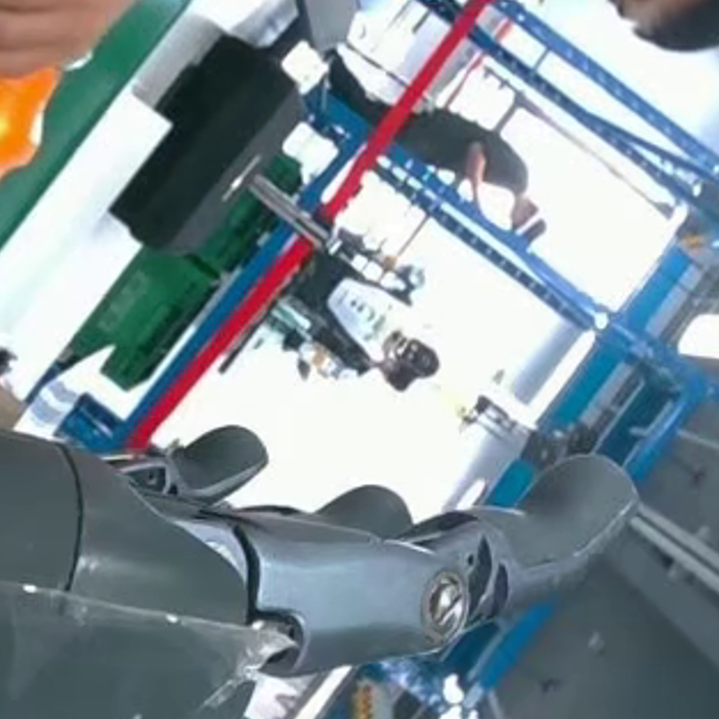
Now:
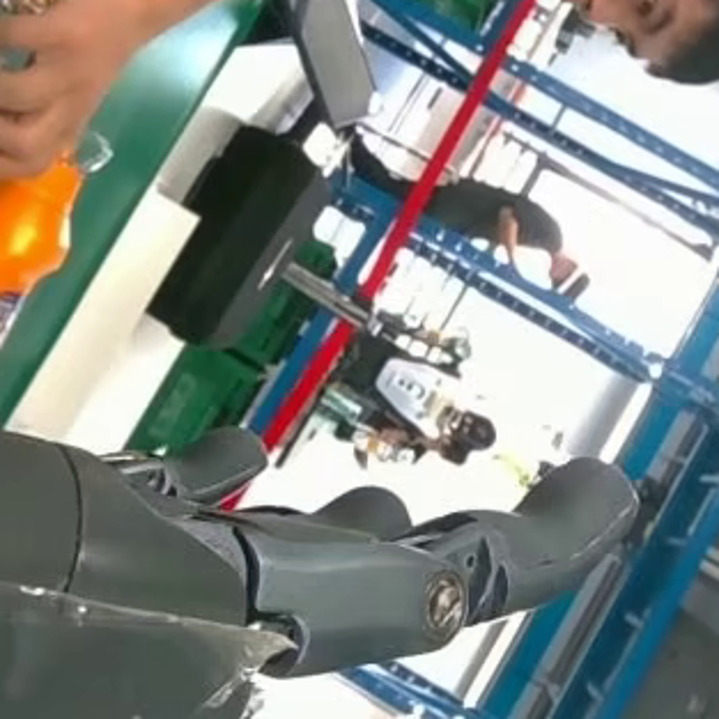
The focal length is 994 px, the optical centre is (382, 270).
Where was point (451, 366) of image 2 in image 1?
[403, 293]
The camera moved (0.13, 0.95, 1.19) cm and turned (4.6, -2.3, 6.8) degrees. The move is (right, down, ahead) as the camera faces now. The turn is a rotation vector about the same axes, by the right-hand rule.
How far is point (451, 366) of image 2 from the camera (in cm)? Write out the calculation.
In image 1: (403, 293)
Lens distortion: small
Corrected for the turn = (403, 293) rotated by (-4.6, 2.3, -6.8) degrees = (450, 368)
Shift in y = 368 - 366 = 2 px, too small to triangulate
Estimated depth ≈ 469.2 cm
